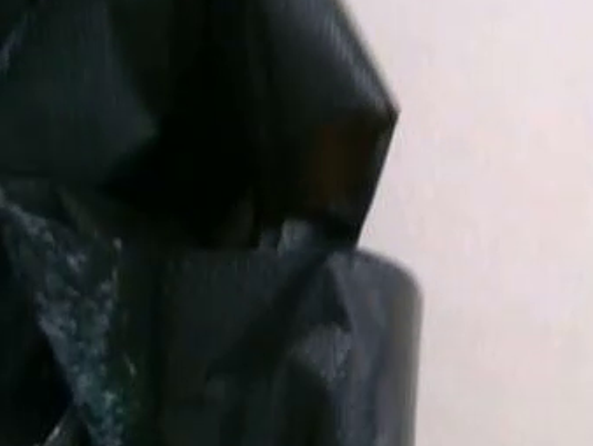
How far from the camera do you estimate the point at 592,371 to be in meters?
0.272

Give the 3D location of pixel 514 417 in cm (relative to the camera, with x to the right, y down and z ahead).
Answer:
(10.6, 7.1, 26.1)

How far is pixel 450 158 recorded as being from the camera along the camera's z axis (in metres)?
0.336

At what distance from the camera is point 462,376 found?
0.270 m

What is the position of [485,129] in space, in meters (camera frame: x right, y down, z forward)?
(0.115, -0.043, 0.336)

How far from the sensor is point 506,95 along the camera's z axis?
0.340 meters

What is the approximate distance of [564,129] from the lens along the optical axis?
32.5 cm

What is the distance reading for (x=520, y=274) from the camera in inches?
11.76

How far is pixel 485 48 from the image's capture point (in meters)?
0.357

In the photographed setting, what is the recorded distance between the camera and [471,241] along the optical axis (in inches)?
12.21

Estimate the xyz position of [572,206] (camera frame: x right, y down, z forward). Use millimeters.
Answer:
(160, -8, 310)

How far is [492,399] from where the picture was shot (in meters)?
0.264
